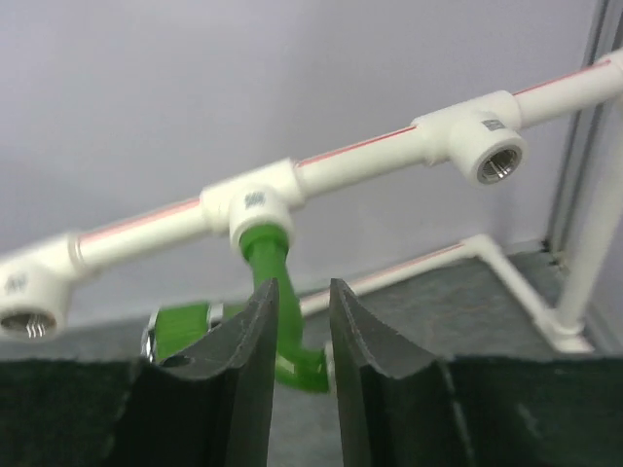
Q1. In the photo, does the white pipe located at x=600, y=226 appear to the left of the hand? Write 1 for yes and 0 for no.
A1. 0

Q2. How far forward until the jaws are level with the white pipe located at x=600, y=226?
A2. 15 centimeters.

